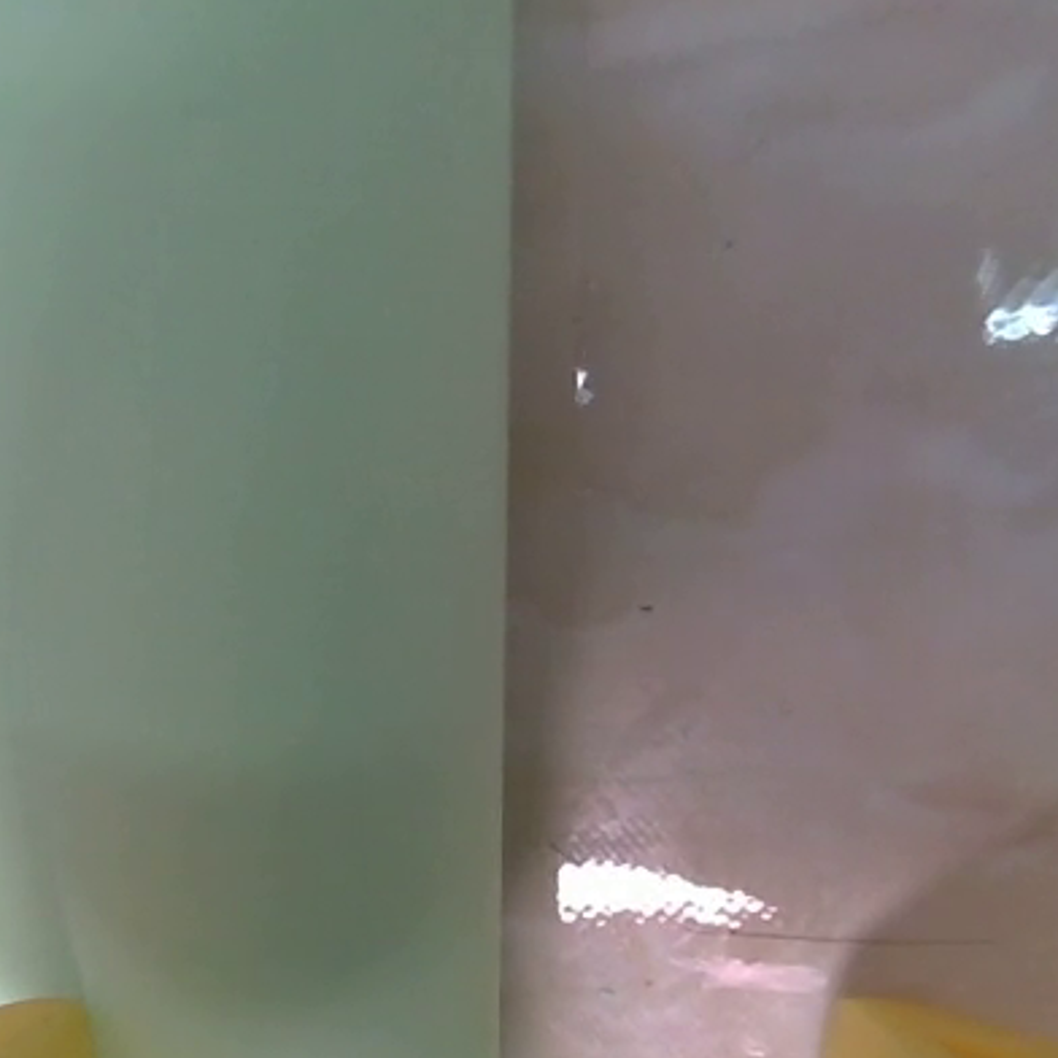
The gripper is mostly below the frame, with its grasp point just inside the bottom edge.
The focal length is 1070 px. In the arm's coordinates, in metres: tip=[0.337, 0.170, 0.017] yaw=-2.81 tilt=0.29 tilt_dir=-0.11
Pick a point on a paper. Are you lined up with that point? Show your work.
Paper: at (103, 530)
Spot straight below the gripper: (467, 1036)
Gap right in the image ≈ -0.029 m
Gap up in the image ≈ 0.046 m
Image right, in the arm's axes = (cos(yaw), sin(yaw)) = (cos(-2.81), sin(-2.81)) = (-0.946, -0.326)
Image up, in the arm's axes = (-sin(yaw), cos(yaw)) = (0.326, -0.946)
Move = gap right * image right + gap up * image up = -0.029 * (-0.946, -0.326) + 0.046 * (0.326, -0.946) = (0.042, -0.034) m
Target = tip + move = (0.337, 0.170) + (0.042, -0.034) = (0.379, 0.136) m
Distance to move = sqrt(0.042^2 + (-0.034)^2) = 0.054 m
Lined up (within 0.02 m)? 0.054 >= 0.02, so no
